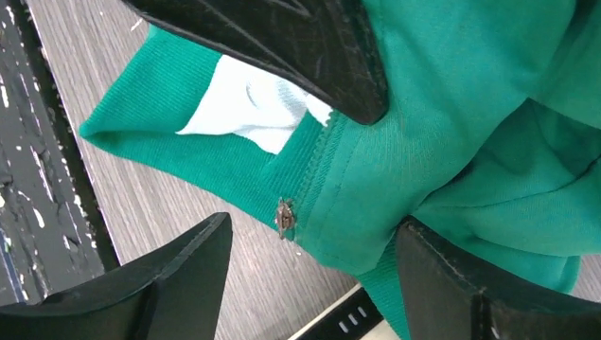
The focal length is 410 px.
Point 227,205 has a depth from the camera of 24.7 cm.
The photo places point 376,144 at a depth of 12.5 cm.
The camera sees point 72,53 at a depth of 27.5 cm.
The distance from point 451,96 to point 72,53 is 26.2 cm.
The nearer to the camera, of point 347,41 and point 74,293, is point 74,293.
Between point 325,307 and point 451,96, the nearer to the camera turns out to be point 451,96.
